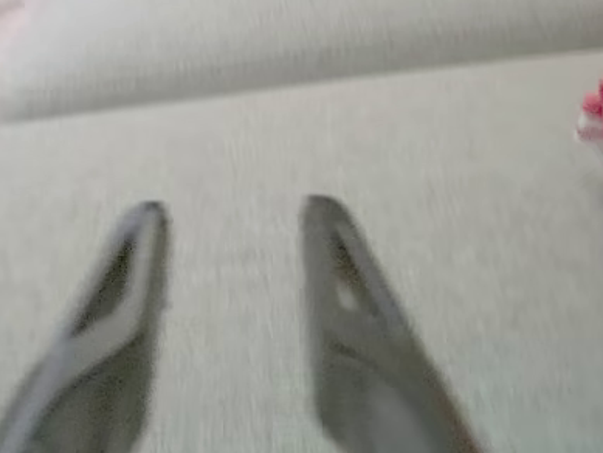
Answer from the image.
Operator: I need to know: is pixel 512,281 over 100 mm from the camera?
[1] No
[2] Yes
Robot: [2] Yes
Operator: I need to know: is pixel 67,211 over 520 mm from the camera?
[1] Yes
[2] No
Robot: [2] No
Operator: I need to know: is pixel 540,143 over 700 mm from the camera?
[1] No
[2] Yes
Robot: [1] No
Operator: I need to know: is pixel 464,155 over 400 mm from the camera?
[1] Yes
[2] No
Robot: [2] No
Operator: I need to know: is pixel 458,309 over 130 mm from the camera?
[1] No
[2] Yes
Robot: [2] Yes
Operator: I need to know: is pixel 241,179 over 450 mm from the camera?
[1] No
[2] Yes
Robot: [1] No
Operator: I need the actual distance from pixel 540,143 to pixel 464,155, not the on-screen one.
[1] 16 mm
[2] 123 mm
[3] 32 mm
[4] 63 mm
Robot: [3] 32 mm
